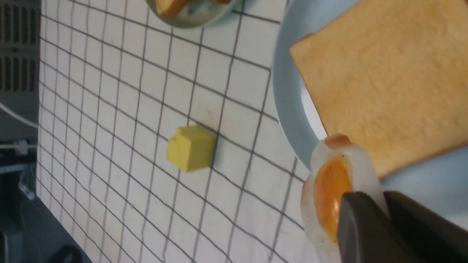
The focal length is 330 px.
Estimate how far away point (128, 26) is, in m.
0.44
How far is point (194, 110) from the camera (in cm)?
37.8
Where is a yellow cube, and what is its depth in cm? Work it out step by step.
Position in the image: (191, 146)
Edges: (168, 144), (213, 153)
Size in pixels = √((213 − 168)² + (153 − 144)²) = 46 px
Physical size ≈ 4.9 cm
Distance from the camera = focal length × physical size ÷ size in pixels = 330 × 4.9 ÷ 46 = 35.2 cm
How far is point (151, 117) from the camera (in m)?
0.43
